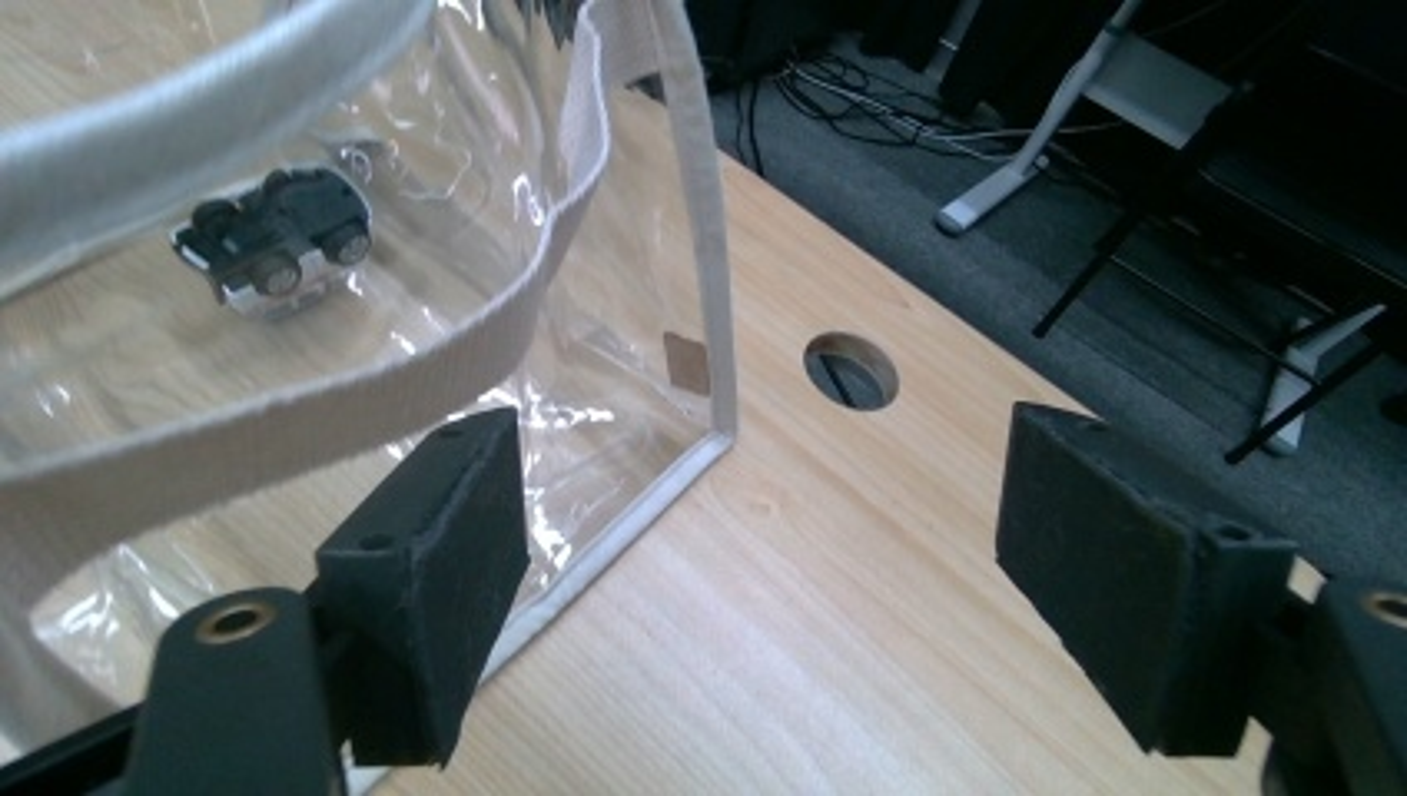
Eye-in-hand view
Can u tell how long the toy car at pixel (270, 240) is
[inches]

Maybe 2.5 in.

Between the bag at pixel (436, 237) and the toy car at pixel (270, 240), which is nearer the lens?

Looks like the toy car.

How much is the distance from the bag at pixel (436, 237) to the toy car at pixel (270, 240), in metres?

My estimate is 0.085 m.

